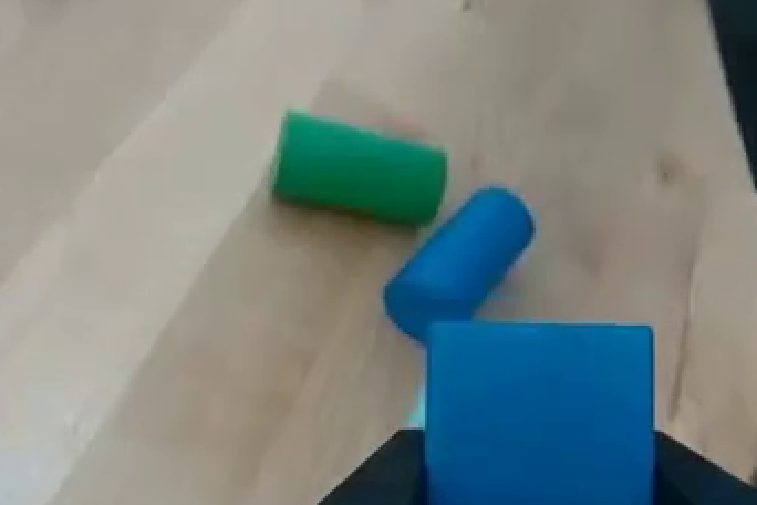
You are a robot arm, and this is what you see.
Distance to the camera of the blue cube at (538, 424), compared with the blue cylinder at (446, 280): closer.
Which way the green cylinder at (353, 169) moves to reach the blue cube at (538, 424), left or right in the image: right.
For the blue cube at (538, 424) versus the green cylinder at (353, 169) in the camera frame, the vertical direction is down.
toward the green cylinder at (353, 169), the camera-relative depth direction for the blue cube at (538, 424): farther
